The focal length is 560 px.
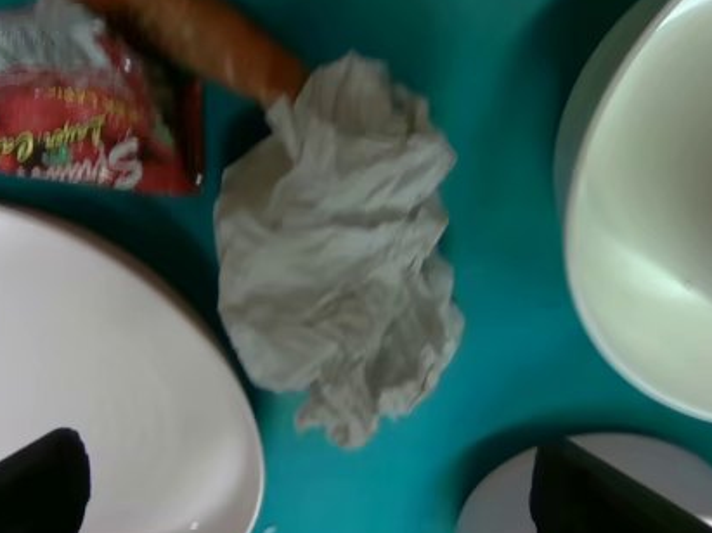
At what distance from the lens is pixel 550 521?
0.303ft

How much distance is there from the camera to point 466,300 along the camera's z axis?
0.599 feet

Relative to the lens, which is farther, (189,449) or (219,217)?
(189,449)

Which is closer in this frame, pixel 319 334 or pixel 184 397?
pixel 319 334

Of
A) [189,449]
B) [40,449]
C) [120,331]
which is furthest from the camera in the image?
[189,449]

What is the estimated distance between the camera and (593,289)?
13.3 cm

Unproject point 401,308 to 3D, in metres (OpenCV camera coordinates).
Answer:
(0.012, 0.012, 0.155)

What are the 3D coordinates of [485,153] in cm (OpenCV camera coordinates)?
(3.6, -3.2, 16.1)

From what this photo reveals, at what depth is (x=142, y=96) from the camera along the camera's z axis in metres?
0.132

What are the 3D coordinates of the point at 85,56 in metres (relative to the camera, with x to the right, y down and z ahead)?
(-0.061, -0.047, 0.121)

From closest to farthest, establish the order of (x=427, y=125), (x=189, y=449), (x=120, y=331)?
(x=427, y=125)
(x=120, y=331)
(x=189, y=449)

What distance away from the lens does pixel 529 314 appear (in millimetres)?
184

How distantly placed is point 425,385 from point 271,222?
0.062 m

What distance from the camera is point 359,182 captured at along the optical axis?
13.1 centimetres

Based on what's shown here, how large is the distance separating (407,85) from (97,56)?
7.9 cm

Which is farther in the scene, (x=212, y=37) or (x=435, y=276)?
(x=435, y=276)

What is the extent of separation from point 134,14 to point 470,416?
16.4 centimetres

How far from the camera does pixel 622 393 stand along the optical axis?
0.197 meters

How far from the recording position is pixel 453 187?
16.6cm

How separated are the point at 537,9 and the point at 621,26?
20mm

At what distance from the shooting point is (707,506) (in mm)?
167

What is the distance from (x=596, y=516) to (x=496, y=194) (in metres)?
0.104
